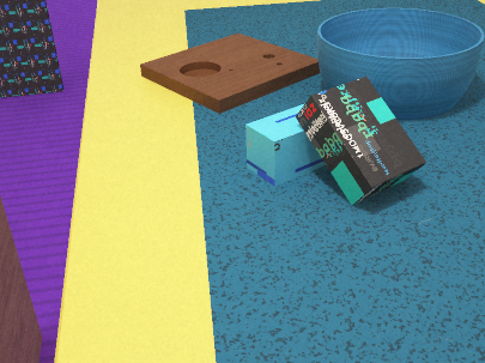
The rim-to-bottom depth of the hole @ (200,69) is 0.008 m.
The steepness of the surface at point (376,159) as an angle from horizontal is 36°.
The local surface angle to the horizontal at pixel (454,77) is 85°.
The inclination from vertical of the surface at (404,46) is 13°.
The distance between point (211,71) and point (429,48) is 0.212 m.
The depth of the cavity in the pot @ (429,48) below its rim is 0.055 m.
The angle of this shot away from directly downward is 58°.
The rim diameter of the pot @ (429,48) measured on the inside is 0.133 m.
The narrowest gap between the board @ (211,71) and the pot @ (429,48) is 0.016 m.
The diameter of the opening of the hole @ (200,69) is 0.041 m.
